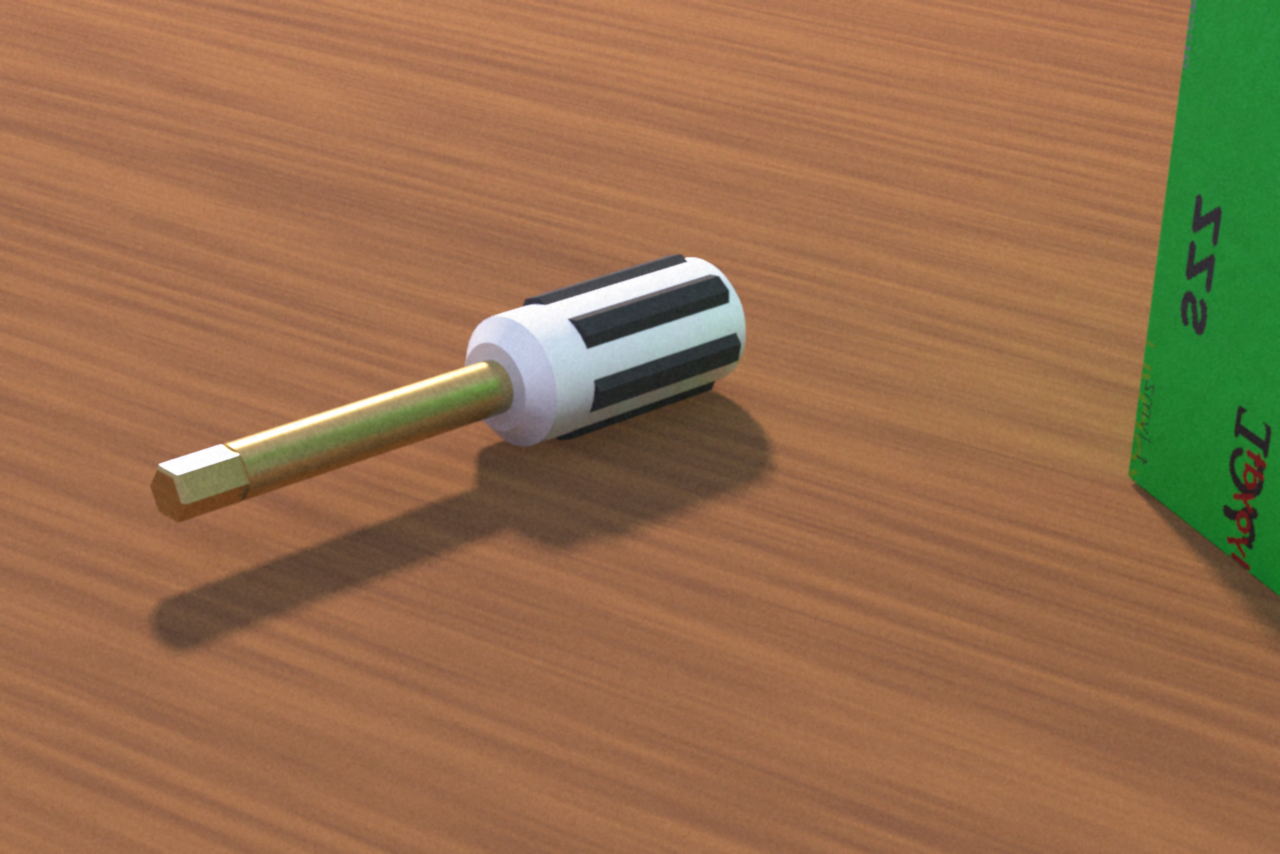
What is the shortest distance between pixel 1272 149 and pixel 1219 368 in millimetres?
32

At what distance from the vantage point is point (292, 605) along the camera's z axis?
13.26 inches

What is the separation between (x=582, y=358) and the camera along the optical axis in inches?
14.78

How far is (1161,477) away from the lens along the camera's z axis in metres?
0.37

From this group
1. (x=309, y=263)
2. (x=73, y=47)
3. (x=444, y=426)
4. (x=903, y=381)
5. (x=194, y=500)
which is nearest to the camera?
(x=194, y=500)

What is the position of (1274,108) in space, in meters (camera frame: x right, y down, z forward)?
(0.078, -0.039, 0.340)

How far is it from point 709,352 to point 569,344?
1.00 inches

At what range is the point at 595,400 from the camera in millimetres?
378

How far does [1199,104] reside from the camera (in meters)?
0.36

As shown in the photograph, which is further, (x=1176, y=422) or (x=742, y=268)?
(x=742, y=268)

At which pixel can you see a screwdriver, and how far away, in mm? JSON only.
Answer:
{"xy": [505, 383], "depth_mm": 373}

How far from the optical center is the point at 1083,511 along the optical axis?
14.67 inches

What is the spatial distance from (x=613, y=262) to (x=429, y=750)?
6.27 inches

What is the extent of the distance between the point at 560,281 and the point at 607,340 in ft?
0.21

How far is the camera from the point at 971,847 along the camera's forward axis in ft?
0.96

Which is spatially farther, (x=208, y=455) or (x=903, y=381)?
(x=903, y=381)

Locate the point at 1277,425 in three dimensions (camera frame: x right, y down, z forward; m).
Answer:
(0.080, 0.000, 0.347)

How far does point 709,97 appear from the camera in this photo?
53.9cm
